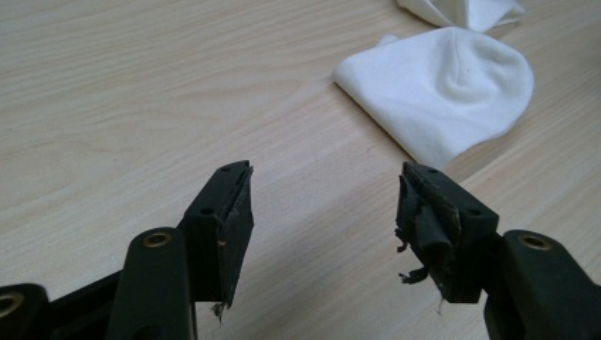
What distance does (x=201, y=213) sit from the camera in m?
0.07

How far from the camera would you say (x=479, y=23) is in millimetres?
217

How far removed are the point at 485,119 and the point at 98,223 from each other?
19.4cm

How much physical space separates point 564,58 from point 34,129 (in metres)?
0.34

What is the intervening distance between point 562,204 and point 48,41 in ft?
0.98

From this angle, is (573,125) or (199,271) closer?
(199,271)

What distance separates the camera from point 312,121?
16.9 cm

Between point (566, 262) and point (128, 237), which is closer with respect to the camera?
point (566, 262)

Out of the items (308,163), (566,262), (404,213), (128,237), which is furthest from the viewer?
(308,163)

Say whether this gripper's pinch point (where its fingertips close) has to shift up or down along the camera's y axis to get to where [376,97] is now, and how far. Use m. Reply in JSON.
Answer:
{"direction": "up", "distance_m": 0.047}

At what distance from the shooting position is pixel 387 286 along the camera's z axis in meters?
0.13

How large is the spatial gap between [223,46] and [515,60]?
16.9 centimetres

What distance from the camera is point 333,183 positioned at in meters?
0.15

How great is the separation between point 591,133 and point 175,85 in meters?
0.25

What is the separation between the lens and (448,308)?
4.89 inches

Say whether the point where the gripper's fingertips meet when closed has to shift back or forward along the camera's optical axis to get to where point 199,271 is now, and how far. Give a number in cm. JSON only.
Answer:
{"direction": "back", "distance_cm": 4.1}

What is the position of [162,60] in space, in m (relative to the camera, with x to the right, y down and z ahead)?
(-0.082, -0.065, 0.181)

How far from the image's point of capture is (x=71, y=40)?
182 millimetres

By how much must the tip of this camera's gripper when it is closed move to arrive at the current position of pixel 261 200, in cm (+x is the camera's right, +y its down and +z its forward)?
(-2.7, 0.6, 2.7)

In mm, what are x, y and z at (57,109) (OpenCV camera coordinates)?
(-124, -31, 155)

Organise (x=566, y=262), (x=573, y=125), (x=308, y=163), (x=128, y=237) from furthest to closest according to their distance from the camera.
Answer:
(x=573, y=125) → (x=308, y=163) → (x=128, y=237) → (x=566, y=262)

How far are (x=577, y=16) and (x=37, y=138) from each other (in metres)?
0.40

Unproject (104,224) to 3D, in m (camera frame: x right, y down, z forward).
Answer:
(-0.082, 0.023, 0.128)

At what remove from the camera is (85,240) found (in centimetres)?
12.4

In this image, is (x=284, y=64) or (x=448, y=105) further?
(x=284, y=64)

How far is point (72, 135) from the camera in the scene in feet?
0.49

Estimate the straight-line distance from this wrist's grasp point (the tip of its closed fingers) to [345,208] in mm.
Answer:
33
